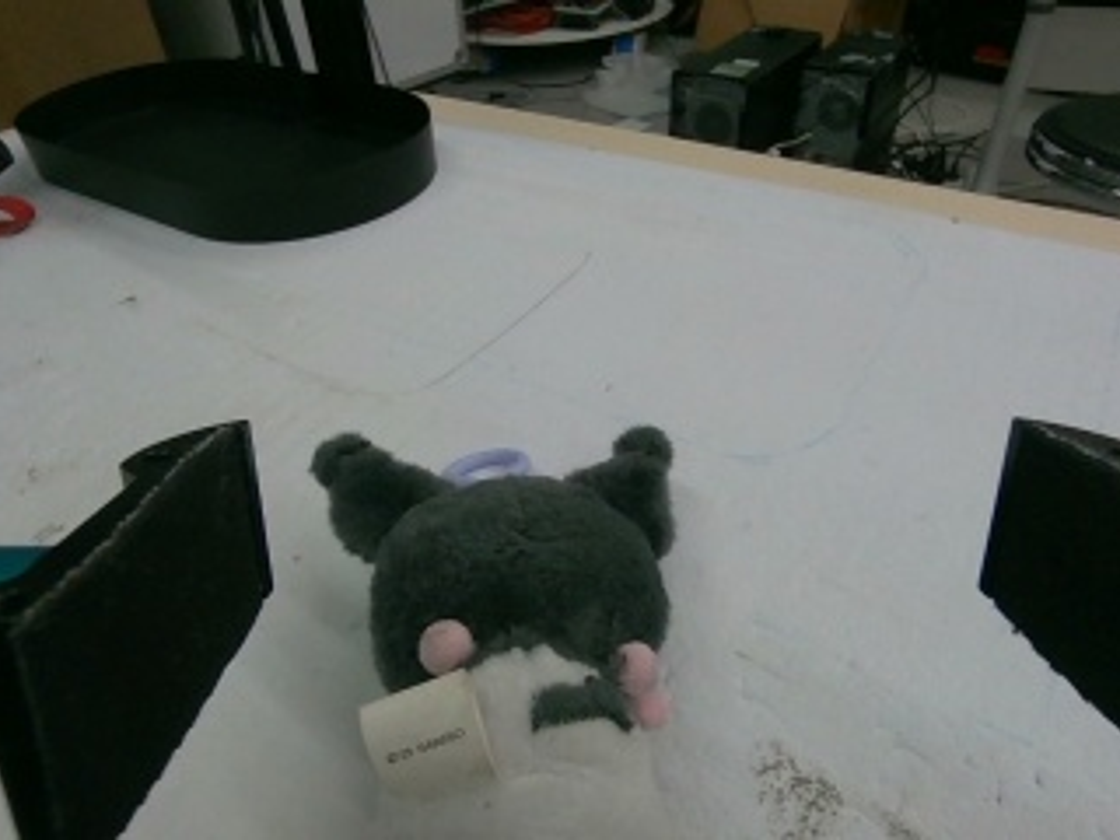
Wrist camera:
If the image were mistakenly rotated 180 degrees, which side of centre would the black tray located at <250, 152> land on, right or left? Return JSON.
Answer:
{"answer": "right"}
Is it false that the black tray located at <250, 152> sits right of the photo's centre? Return JSON.
Answer:
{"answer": "yes"}
